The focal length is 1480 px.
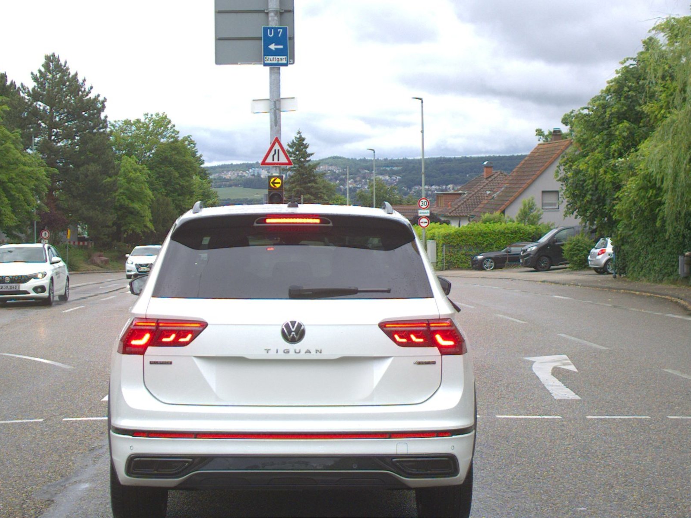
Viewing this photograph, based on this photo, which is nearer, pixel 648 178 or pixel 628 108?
pixel 648 178

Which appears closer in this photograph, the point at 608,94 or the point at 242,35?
the point at 242,35

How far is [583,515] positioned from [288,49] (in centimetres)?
2951

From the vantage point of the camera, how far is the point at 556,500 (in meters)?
8.59

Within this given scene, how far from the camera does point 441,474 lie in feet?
22.0

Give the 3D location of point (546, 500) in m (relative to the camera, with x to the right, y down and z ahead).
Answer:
(1.15, 1.37, 8.51)

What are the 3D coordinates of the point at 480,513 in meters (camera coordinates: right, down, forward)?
(0.69, 1.31, 7.63)

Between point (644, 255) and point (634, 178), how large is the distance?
99.4 inches

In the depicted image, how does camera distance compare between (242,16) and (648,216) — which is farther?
(648,216)

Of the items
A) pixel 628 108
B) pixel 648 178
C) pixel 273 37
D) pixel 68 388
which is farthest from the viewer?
pixel 628 108

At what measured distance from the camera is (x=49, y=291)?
34.5 meters

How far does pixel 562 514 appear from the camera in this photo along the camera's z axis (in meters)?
8.08

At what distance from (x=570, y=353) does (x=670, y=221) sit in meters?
26.0

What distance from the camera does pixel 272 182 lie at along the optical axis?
36605 mm

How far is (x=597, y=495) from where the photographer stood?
865cm

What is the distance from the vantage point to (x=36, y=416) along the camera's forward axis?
1252cm

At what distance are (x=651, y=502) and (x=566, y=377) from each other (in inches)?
290

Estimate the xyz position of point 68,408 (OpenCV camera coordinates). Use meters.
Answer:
(-2.45, 1.31, 13.07)

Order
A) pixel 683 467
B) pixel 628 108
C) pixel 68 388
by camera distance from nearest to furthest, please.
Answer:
pixel 683 467, pixel 68 388, pixel 628 108

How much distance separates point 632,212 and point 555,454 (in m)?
35.8

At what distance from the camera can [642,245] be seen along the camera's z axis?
48.4 m

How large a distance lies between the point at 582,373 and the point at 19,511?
30.4 feet

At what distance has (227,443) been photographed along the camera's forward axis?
6692 millimetres
